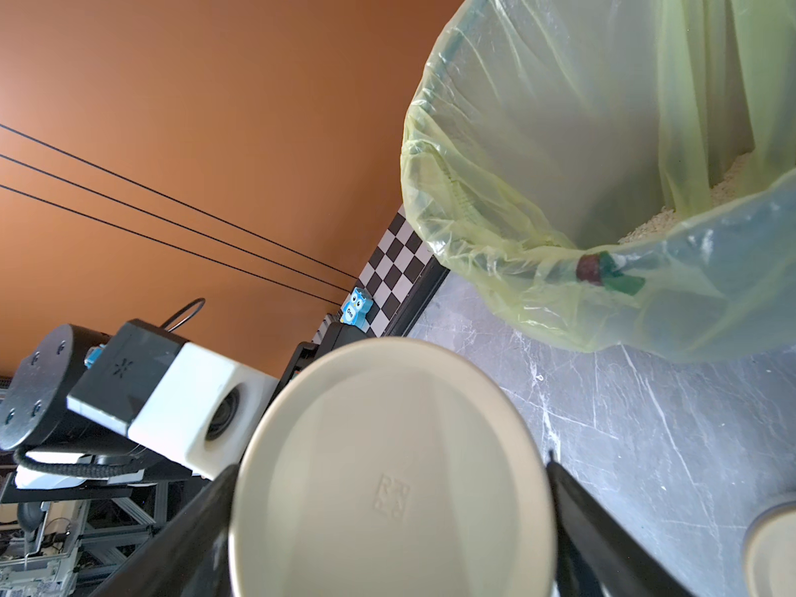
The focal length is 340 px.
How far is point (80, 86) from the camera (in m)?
0.434
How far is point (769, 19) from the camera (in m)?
0.183
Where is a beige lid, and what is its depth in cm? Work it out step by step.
Location: (391, 494)
Edges: (241, 467), (543, 467)
Apparent span = 543 - 241 = 302 px
Actual span ~ 7.1 cm
Depth = focal length * actual span / apparent span = 340 * 7.1 / 302 = 8.0 cm
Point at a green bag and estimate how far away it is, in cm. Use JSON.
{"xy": [583, 115], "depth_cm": 27.5}
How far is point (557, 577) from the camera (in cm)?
8.6
